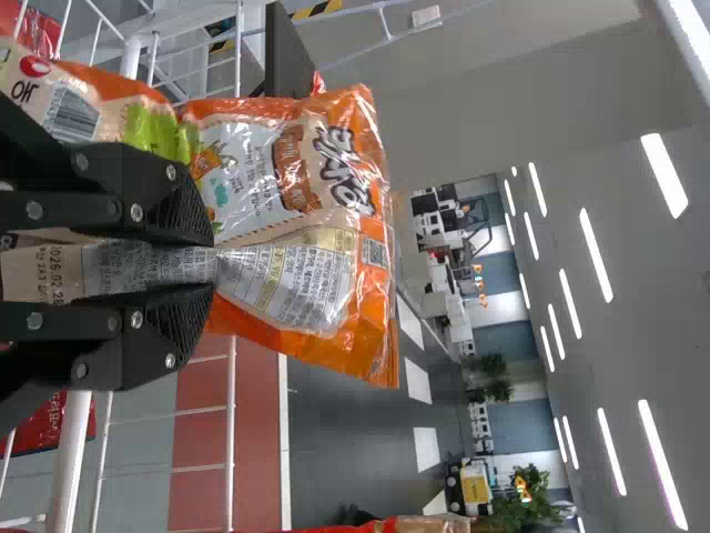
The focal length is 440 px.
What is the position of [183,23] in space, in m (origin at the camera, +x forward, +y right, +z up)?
(0.346, -0.141, 0.192)

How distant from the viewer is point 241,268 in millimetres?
150

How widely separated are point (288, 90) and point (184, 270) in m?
1.220

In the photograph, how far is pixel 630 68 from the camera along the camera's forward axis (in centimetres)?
178.8

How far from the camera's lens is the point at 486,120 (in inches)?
78.71

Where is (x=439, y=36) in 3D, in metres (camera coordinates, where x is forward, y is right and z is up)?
(1.731, 0.318, 0.909)

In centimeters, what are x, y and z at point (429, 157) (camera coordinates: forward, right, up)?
(220.3, 35.2, 53.9)

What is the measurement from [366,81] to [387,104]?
0.136 meters

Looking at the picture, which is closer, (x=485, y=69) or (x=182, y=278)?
(x=182, y=278)

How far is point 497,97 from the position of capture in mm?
1883

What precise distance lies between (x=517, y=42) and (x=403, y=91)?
47.5cm

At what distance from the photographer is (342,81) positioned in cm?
185.8

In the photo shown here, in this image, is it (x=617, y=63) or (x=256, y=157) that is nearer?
(x=256, y=157)

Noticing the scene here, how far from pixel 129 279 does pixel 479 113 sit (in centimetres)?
203.7

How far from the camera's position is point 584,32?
5.329 feet

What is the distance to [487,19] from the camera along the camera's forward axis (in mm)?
1698

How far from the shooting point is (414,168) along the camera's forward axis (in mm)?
2279

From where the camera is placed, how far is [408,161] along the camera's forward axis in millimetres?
2222

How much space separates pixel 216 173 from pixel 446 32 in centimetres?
184.0
